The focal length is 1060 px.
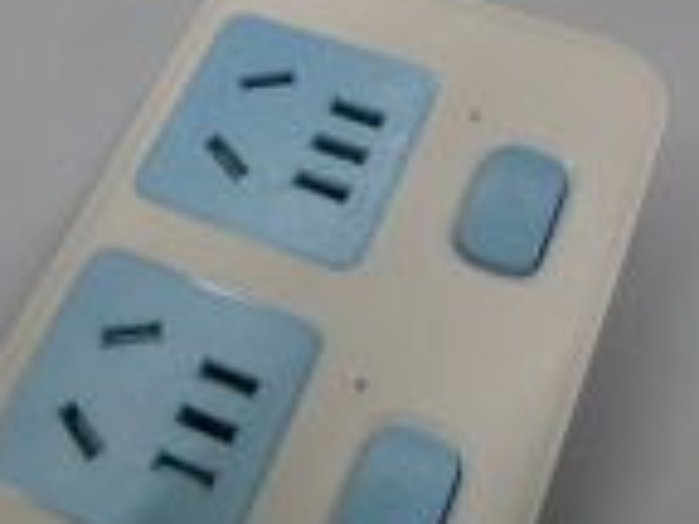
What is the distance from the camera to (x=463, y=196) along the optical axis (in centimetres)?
14.3

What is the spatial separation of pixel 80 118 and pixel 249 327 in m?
0.068

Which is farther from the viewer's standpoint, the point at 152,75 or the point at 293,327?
the point at 152,75

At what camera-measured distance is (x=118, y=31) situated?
0.191m

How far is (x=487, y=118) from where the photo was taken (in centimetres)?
14.8

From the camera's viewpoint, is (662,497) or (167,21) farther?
(167,21)

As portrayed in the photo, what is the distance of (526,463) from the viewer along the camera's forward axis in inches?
5.07

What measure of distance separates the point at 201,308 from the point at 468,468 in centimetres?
3.9

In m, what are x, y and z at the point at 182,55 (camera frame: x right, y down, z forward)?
(-0.025, -0.031, 0.156)

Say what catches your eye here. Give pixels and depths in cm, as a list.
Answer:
- power strip [351,419]: 13.1 cm

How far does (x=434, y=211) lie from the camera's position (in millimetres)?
143

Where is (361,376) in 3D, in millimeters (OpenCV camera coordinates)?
(1, 14, 133)

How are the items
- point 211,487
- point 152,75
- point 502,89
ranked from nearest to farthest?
point 211,487, point 502,89, point 152,75

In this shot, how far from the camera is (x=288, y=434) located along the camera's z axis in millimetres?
130

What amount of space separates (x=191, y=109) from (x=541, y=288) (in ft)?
0.181

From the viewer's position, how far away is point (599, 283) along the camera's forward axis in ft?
0.454

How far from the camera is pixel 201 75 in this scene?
0.152 meters

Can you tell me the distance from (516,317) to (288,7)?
0.059m
